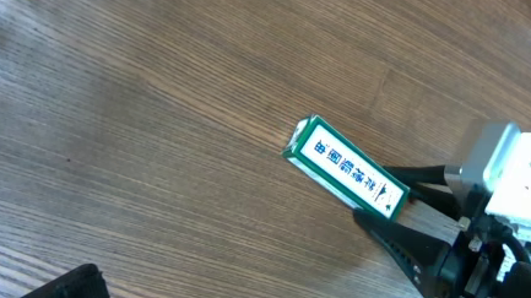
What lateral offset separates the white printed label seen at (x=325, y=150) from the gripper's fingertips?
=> That's 13 mm to the right.
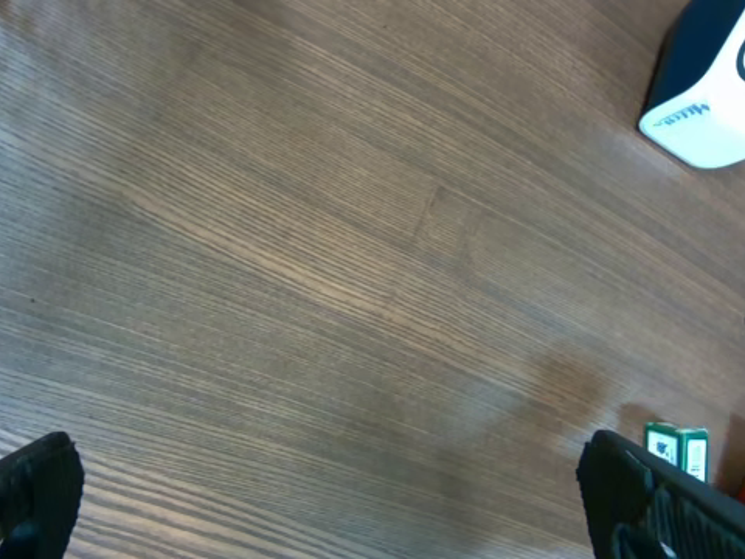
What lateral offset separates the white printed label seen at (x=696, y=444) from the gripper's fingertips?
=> That's 257 mm to the right.
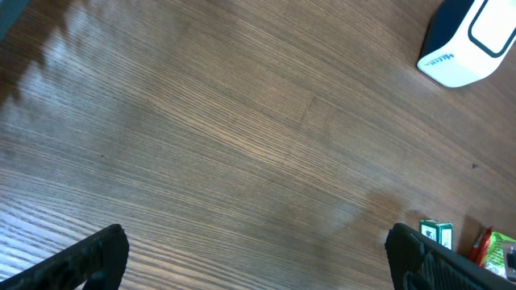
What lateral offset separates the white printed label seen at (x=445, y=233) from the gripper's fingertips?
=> That's 251 mm to the right.
